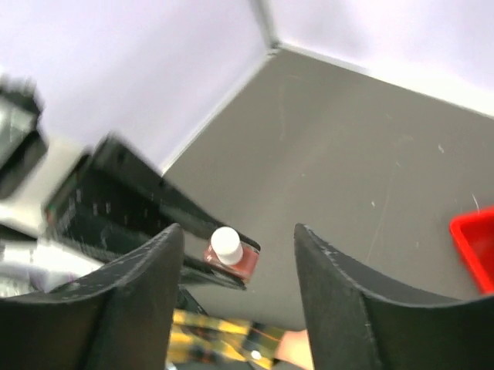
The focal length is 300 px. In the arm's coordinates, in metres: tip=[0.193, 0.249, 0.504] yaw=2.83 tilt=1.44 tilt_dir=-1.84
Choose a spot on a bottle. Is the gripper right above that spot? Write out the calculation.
Bottle: pixel (227, 252)
Spot straight below the gripper: (326, 334)
Offset right in the image ≈ -0.018 m
Offset up in the image ≈ 0.000 m
Image right, in the arm's axes = (cos(yaw), sin(yaw)) = (cos(2.83), sin(2.83)) = (-0.952, 0.307)
Image up, in the arm's axes = (-sin(yaw), cos(yaw)) = (-0.307, -0.952)
Move = offset right · image right + offset up · image up = -0.018 · (-0.952, 0.307) + 0.000 · (-0.307, -0.952) = (0.017, -0.006) m
Goal = tip + move = (0.193, 0.249) + (0.017, -0.006) = (0.210, 0.243) m
Length of the move = √(0.017² + (-0.006)²) = 0.018 m
Lined up (within 0.02 m)? 0.018 < 0.02, so yes
